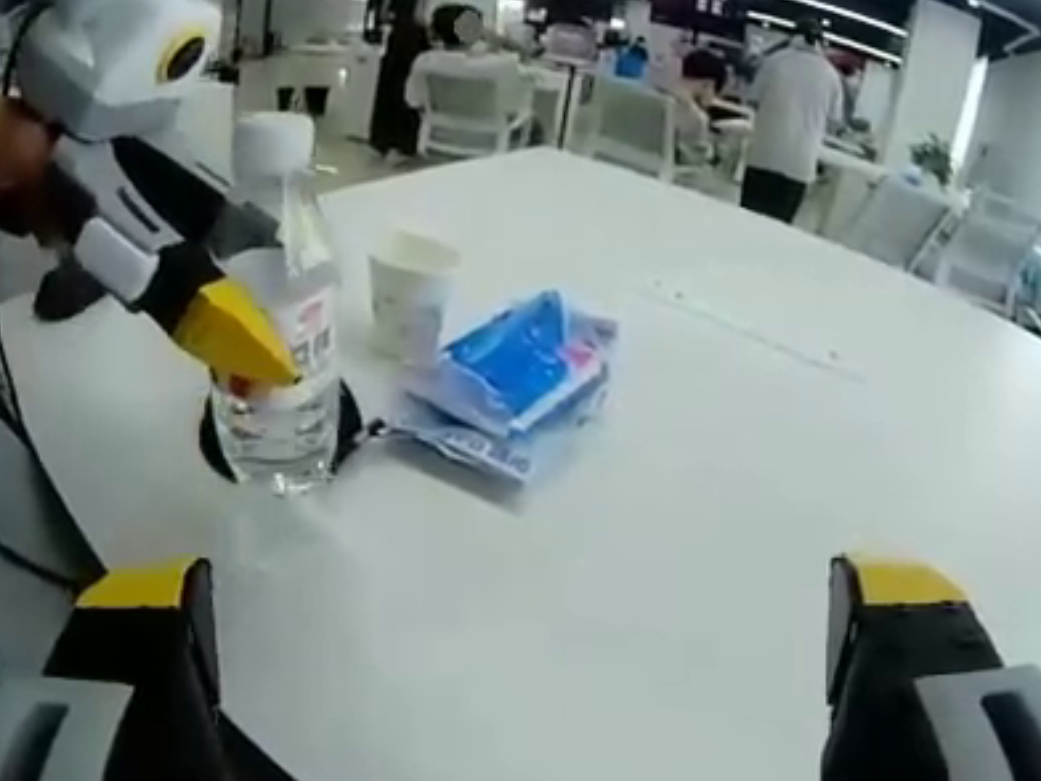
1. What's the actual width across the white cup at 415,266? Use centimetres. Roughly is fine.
6
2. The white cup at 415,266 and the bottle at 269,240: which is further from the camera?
white cup
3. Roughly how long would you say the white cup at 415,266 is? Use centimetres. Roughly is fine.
10
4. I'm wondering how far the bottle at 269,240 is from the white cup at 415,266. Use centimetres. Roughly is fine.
24
